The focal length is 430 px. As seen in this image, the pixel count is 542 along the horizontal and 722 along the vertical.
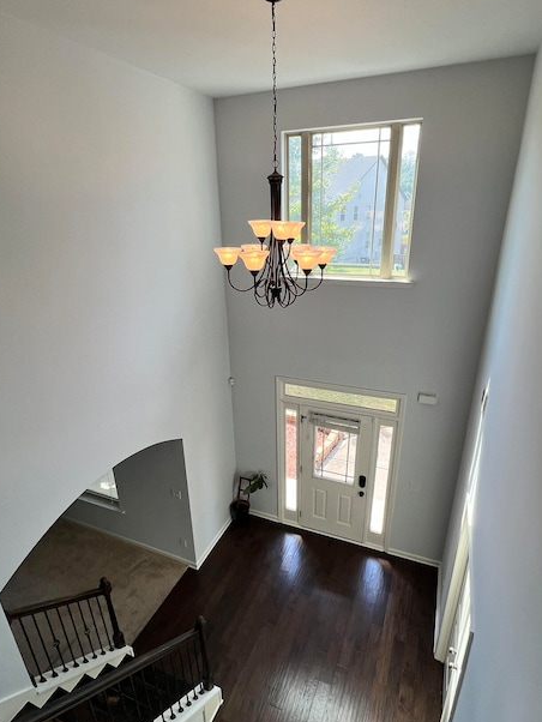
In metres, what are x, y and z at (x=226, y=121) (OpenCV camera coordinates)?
(-0.46, -2.43, 4.45)

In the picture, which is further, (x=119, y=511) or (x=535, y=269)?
(x=119, y=511)

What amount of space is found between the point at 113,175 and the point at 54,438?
201 cm

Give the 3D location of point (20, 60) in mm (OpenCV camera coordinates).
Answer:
(-1449, -1733, 2537)

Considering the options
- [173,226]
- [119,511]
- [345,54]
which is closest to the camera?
[345,54]

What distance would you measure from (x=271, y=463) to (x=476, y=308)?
309 centimetres

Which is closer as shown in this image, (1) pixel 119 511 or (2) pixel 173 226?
(2) pixel 173 226

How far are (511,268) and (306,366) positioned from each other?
2433 millimetres

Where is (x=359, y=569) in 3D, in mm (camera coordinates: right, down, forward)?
(1064, 2523, 5050)

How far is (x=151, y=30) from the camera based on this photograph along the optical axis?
2.76 meters

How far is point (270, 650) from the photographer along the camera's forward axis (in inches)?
162

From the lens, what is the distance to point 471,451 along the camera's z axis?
12.1 ft

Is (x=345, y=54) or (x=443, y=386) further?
(x=443, y=386)

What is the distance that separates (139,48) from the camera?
304 cm

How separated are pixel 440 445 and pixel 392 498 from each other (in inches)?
36.2

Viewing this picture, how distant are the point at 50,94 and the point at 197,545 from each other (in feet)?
15.0

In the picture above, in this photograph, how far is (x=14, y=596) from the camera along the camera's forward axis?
4.90 meters

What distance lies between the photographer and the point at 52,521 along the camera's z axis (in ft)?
9.97

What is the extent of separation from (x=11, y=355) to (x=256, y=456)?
11.7 ft

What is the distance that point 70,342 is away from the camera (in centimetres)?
305

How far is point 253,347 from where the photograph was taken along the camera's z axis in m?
5.13

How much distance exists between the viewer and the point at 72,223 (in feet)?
9.80

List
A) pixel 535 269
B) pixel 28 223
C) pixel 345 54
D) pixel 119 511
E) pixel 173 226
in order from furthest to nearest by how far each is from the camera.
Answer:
1. pixel 119 511
2. pixel 173 226
3. pixel 345 54
4. pixel 28 223
5. pixel 535 269
